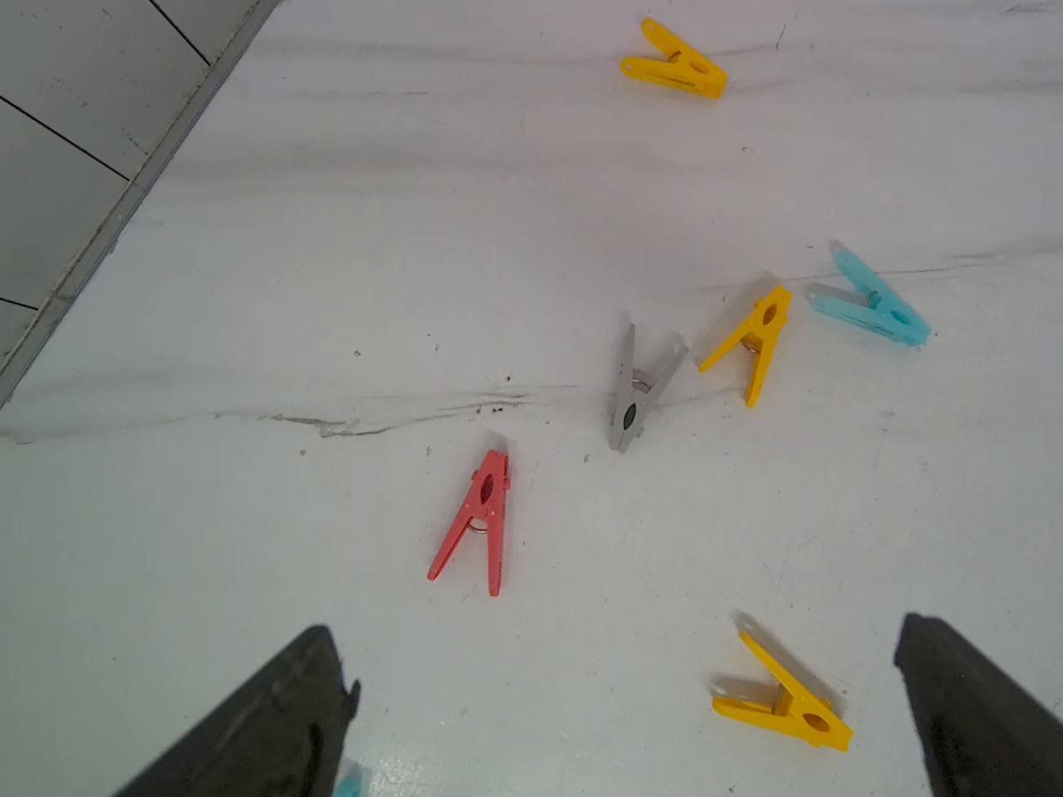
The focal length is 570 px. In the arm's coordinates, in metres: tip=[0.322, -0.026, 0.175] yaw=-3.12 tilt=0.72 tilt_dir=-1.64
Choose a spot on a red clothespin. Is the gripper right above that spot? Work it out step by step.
Red clothespin: at (487, 494)
Spot straight below the gripper: (574, 539)
Gap right in the image ≈ -0.039 m
Gap up in the image ≈ 0.018 m
Image right, in the arm's axes = (cos(yaw), sin(yaw)) = (cos(-3.12), sin(-3.12)) = (-1.000, -0.022)
Image up, in the arm's axes = (-sin(yaw), cos(yaw)) = (0.022, -1.000)
Move = gap right · image right + gap up · image up = -0.039 · (-1.000, -0.022) + 0.018 · (0.022, -1.000) = (0.039, -0.017) m
New position = tip + move = (0.322, -0.026) + (0.039, -0.017) = (0.361, -0.043) m
Length of the move = √(0.039² + (-0.017)²) = 0.043 m
Lined up (within 0.02 m)? 0.043 ≥ 0.02, so no
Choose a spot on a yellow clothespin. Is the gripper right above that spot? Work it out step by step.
Yellow clothespin: at (690, 74)
Spot straight below the gripper: (574, 539)
Gap right in the image ≈ 0.059 m
Gap up in the image ≈ 0.217 m
Image right, in the arm's axes = (cos(yaw), sin(yaw)) = (cos(-3.12), sin(-3.12)) = (-1.000, -0.022)
Image up, in the arm's axes = (-sin(yaw), cos(yaw)) = (0.022, -1.000)
Move = gap right · image right + gap up · image up = 0.059 · (-1.000, -0.022) + 0.217 · (0.022, -1.000) = (-0.054, -0.218) m
New position = tip + move = (0.322, -0.026) + (-0.054, -0.218) = (0.268, -0.244) m
Length of the move = √((-0.054)² + (-0.218)²) = 0.225 m
Lined up (within 0.02 m)? 0.225 ≥ 0.02, so no
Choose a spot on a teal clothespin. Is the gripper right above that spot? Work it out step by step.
Teal clothespin: at (888, 313)
Spot straight below the gripper: (574, 539)
Gap right in the image ≈ 0.149 m
Gap up in the image ≈ 0.096 m
Image right, in the arm's axes = (cos(yaw), sin(yaw)) = (cos(-3.12), sin(-3.12)) = (-1.000, -0.022)
Image up, in the arm's axes = (-sin(yaw), cos(yaw)) = (0.022, -1.000)
Move = gap right · image right + gap up · image up = 0.149 · (-1.000, -0.022) + 0.096 · (0.022, -1.000) = (-0.147, -0.099) m
New position = tip + move = (0.322, -0.026) + (-0.147, -0.099) = (0.175, -0.125) m
Length of the move = √((-0.147)² + (-0.099)²) = 0.177 m
Lined up (within 0.02 m)? 0.177 ≥ 0.02, so no
